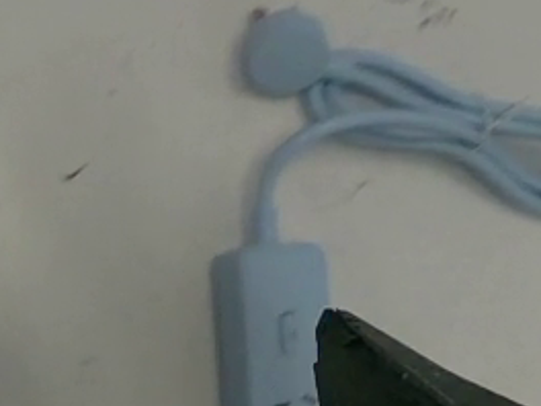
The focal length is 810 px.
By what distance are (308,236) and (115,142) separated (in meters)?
0.104

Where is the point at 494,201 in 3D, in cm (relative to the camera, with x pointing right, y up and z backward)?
(11.5, 0.0, -45.2)

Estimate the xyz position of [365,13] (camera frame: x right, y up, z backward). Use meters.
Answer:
(0.046, 0.095, -0.420)

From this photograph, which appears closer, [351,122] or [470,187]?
[351,122]

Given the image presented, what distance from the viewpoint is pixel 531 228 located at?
46.3 centimetres

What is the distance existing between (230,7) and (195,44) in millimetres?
27

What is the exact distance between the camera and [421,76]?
15.65 inches

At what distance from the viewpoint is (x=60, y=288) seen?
1.065 feet

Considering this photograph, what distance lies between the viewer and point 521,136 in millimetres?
424

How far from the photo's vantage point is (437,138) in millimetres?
403

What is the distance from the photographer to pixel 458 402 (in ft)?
0.339

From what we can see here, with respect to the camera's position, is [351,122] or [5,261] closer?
[5,261]

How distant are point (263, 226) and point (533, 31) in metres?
0.215

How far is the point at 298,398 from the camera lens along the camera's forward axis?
1.136ft

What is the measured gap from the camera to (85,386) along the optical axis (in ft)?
1.070

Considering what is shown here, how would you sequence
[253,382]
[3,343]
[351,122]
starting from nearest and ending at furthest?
[3,343] < [253,382] < [351,122]

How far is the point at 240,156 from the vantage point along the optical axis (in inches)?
14.76

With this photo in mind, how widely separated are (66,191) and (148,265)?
48 mm

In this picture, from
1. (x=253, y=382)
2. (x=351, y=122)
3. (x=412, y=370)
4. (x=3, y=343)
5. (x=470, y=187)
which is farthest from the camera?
(x=470, y=187)

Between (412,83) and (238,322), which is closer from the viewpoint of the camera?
(238,322)

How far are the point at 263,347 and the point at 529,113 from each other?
0.178m

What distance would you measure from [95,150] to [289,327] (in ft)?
0.368

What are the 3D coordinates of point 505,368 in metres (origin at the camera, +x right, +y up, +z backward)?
(0.120, -0.086, -0.444)
